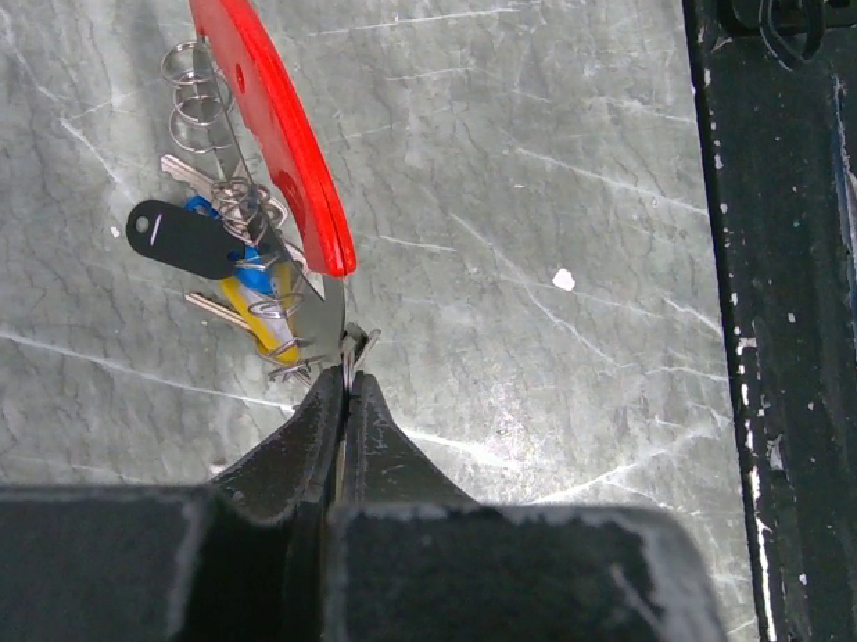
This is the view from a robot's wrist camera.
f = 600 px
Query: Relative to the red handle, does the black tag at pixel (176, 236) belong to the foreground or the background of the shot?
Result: the background
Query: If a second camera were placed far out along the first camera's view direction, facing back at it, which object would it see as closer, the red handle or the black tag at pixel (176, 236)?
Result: the black tag
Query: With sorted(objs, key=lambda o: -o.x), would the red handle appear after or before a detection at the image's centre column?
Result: after
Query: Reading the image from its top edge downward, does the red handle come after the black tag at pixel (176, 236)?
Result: no
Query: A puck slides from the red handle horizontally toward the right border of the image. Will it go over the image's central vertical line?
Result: yes
